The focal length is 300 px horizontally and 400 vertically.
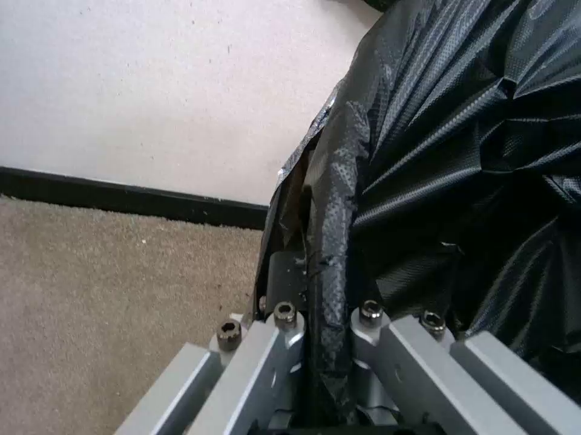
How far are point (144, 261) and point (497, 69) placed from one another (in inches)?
22.12

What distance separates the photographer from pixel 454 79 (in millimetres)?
139

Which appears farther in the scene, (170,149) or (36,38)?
(170,149)

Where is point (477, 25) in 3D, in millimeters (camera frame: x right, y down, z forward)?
(87, -67, 134)

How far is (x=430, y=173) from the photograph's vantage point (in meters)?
0.154

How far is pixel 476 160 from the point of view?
0.154 m

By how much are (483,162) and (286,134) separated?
404mm

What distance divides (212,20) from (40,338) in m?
0.433

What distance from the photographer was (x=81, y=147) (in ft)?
1.615

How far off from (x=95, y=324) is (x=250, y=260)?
28.2cm

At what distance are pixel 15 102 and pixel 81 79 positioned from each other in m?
0.103

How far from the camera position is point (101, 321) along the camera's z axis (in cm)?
47.6

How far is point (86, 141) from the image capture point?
48.8 cm

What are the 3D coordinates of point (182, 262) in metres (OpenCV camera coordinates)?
(-0.206, 0.060, 0.572)

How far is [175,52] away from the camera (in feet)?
1.401

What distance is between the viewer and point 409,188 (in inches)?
6.09

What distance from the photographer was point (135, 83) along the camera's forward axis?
0.446 metres

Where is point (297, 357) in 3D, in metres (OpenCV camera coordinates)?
(0.003, 0.035, 0.100)

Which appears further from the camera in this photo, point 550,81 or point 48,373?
point 48,373

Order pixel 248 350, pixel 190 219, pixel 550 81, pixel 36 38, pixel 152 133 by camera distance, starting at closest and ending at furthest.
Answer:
pixel 248 350 < pixel 550 81 < pixel 36 38 < pixel 152 133 < pixel 190 219

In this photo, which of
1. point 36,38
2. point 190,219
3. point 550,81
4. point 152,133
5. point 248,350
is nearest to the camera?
point 248,350

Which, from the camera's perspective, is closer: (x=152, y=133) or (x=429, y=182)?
(x=429, y=182)

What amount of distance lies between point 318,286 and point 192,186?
0.519 meters
